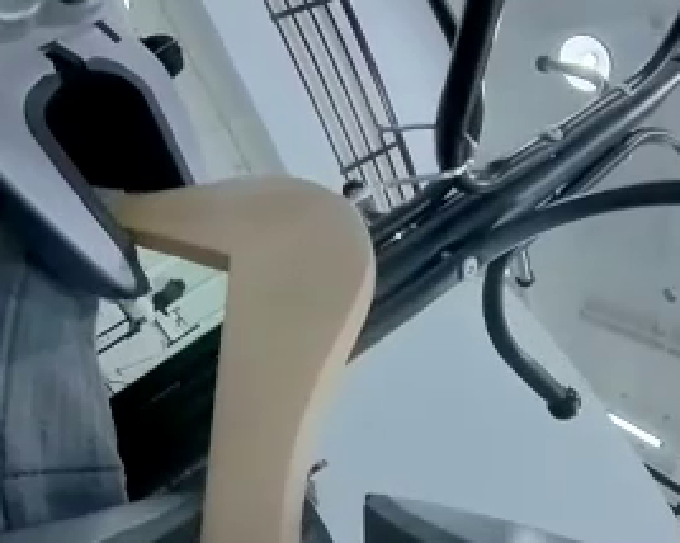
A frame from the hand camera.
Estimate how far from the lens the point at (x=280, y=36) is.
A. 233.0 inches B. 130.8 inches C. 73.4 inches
B

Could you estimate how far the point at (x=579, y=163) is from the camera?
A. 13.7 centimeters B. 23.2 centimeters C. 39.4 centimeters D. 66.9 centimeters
B

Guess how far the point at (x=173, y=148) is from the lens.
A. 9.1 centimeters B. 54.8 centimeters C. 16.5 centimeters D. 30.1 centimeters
C

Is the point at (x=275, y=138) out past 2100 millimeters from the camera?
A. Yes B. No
A

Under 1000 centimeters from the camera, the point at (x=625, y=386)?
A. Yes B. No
A

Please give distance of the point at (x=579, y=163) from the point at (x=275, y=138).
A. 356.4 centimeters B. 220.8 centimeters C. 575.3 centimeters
A

